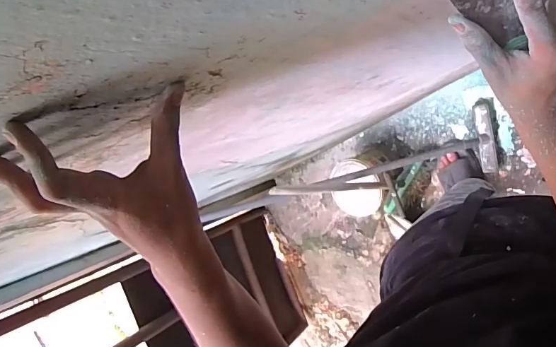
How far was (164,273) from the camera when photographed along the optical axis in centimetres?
28.8

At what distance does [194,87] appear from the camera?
0.281 m

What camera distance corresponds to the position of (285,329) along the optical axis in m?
2.005

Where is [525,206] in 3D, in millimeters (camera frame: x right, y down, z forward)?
(285, 46, 450)

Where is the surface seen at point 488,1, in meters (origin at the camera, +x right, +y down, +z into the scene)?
(0.137, -0.117, 0.250)

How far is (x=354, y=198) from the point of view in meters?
1.427

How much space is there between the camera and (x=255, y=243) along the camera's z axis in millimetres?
1977

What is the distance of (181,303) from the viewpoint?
31.7 centimetres

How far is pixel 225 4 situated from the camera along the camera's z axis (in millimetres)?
183

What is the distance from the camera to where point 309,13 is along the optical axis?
23.2cm

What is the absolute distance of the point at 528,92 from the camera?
267 mm
